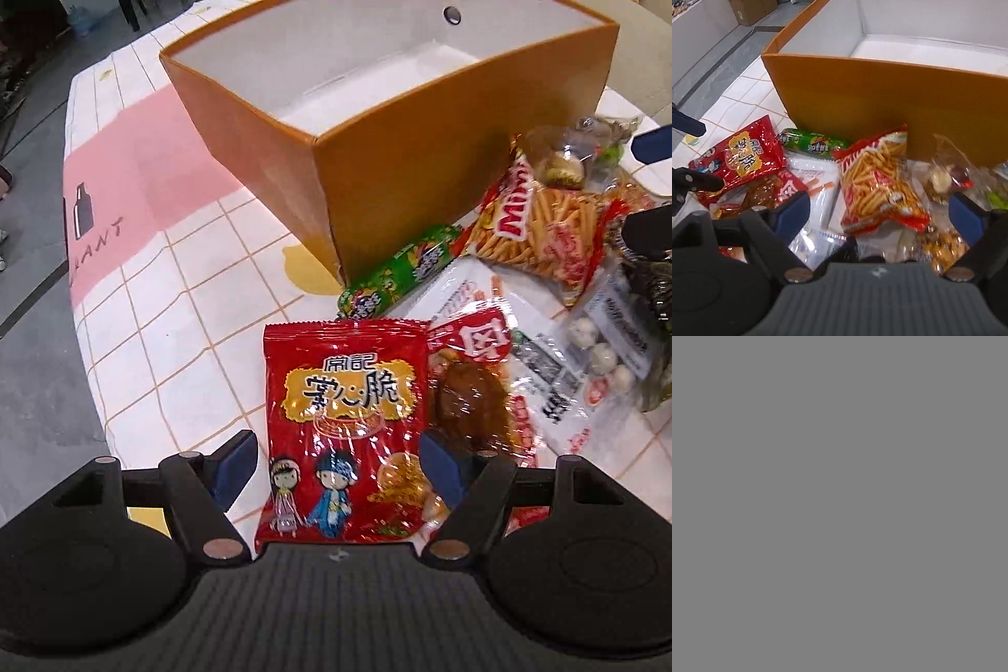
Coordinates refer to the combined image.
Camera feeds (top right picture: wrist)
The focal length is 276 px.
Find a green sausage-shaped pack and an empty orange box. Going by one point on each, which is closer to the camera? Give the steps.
Green sausage-shaped pack: at (811, 142), depth ≈ 26.8 cm
Empty orange box: at (958, 104), depth ≈ 18.8 cm
Depths: 18.8 < 26.8
Closer to the camera: empty orange box
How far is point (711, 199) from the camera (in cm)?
23.4
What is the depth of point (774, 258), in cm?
6.2
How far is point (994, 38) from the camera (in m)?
0.349
